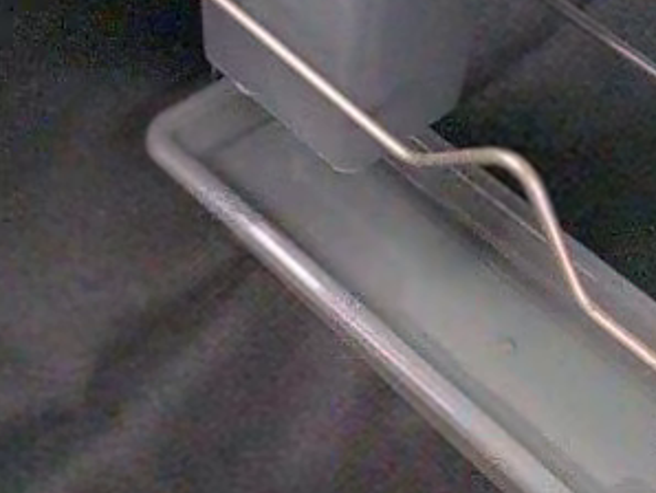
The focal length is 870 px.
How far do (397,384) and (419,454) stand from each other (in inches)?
0.76

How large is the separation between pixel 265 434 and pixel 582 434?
81mm

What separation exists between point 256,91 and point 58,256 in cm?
7.5

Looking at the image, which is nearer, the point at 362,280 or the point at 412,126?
the point at 412,126

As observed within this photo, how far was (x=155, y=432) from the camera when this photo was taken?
219mm

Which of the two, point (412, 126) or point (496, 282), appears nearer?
point (412, 126)

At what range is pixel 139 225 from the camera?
0.840ft

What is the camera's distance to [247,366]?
0.759 ft

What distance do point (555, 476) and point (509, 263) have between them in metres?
0.065

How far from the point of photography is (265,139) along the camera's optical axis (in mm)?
268

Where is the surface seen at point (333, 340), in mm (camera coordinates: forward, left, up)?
(237, -2, -26)

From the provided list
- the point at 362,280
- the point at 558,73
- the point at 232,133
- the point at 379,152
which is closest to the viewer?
the point at 379,152

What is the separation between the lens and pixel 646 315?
23.7cm

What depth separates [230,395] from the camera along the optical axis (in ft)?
0.742

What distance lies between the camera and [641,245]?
27.1 cm

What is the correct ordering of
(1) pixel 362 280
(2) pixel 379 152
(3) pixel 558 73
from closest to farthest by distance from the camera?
(2) pixel 379 152 → (1) pixel 362 280 → (3) pixel 558 73

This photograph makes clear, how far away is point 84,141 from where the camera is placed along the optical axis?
273mm

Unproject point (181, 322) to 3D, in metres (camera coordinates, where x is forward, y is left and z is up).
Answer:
(0.238, 0.040, -0.021)

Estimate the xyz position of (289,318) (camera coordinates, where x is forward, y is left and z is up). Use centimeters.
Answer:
(24.1, 1.1, -2.0)

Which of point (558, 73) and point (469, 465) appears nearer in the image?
point (469, 465)

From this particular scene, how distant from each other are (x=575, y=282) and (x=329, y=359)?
0.096 metres

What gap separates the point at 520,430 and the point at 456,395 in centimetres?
2.0

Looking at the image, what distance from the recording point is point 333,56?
0.627 ft
